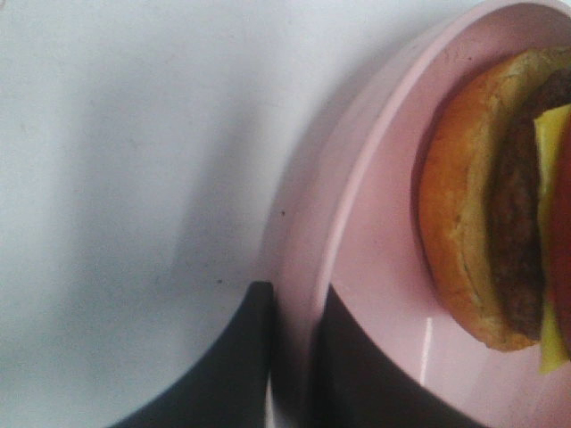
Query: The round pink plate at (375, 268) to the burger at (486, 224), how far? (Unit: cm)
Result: Somewhere around 3.6cm.
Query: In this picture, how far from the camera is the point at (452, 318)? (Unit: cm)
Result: 16.8cm or so.
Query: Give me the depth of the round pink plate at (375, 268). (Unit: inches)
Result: The camera is 5.7in from the round pink plate at (375, 268).
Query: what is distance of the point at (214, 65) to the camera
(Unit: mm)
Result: Roughly 122mm.
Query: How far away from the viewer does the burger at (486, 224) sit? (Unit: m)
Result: About 0.135m from the camera.
